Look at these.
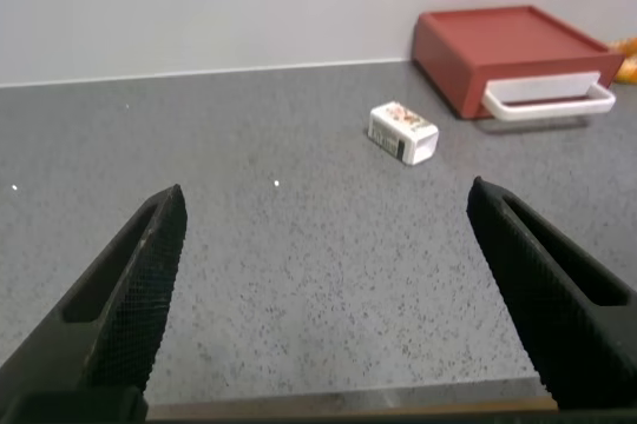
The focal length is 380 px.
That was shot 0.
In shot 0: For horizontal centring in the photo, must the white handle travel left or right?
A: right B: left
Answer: B
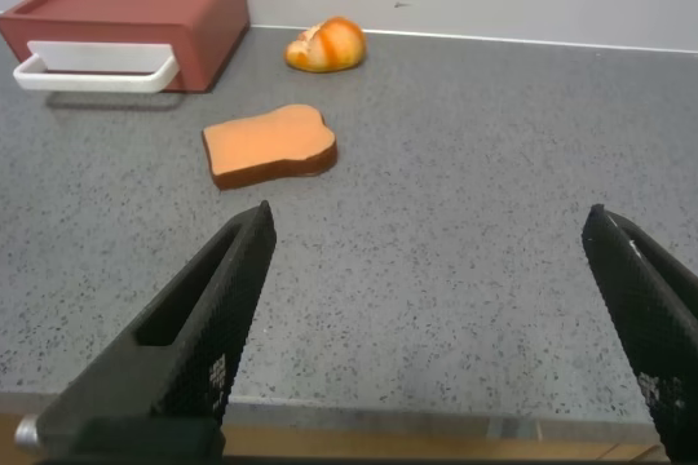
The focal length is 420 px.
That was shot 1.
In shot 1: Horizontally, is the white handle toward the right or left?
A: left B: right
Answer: A
